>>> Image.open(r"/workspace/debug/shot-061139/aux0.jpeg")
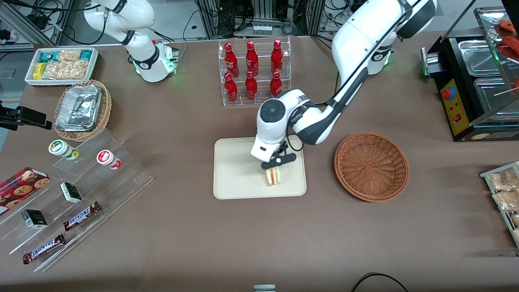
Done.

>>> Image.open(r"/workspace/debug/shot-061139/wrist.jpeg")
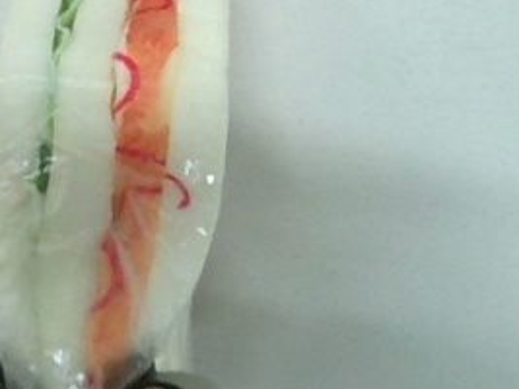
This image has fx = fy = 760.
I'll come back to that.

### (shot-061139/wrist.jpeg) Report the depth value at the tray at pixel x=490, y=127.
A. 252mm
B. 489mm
A

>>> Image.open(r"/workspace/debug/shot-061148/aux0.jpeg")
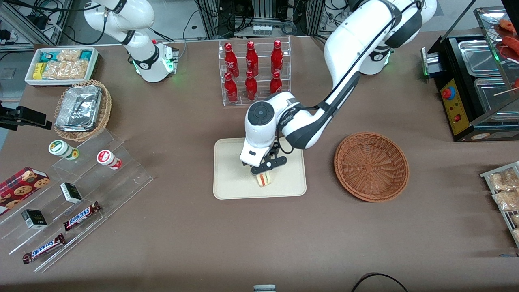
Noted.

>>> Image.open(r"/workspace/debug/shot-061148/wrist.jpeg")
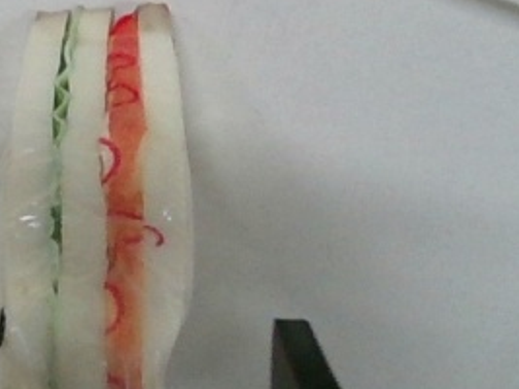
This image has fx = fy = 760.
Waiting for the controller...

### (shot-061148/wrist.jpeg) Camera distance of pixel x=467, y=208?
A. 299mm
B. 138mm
A

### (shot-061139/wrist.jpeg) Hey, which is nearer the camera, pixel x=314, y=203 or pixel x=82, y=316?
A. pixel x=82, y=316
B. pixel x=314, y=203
A

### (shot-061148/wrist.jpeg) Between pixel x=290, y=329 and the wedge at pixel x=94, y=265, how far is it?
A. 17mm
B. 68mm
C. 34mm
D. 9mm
B

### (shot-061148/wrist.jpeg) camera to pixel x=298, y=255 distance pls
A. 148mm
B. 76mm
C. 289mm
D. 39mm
C

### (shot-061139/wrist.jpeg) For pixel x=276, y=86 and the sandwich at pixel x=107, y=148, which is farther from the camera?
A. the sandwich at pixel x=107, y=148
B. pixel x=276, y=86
B

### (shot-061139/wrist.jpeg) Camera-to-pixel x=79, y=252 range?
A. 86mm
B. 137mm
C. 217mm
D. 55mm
B

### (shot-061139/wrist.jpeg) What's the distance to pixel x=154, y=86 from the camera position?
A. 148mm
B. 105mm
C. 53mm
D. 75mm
A

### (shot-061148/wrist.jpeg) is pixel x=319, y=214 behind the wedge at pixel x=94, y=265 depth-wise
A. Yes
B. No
A

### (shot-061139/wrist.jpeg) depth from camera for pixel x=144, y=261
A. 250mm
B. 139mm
B

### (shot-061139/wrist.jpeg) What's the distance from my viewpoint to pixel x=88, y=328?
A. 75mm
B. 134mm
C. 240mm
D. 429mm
B

